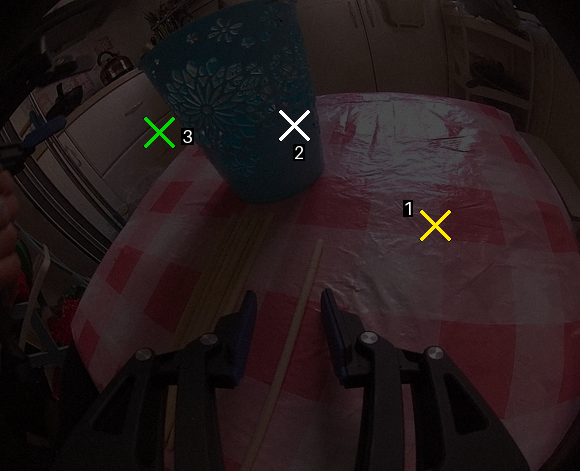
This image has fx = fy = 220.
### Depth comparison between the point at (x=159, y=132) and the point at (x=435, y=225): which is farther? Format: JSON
{"estimate": "point at (x=159, y=132)"}

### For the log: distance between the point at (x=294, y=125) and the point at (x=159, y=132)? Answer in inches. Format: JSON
{"estimate_in": 49.0}

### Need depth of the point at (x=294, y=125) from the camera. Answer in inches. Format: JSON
{"estimate_in": 5.5}

